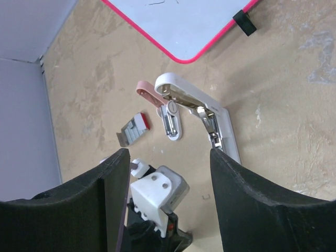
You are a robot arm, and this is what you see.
* **estimated depth of the larger white stapler near 202,113:** 0.294 meters
* **estimated depth of the pink mini stapler near 146,89:** 0.341 meters
* **estimated depth of the grey staple tray near 132,132:** 0.459 meters
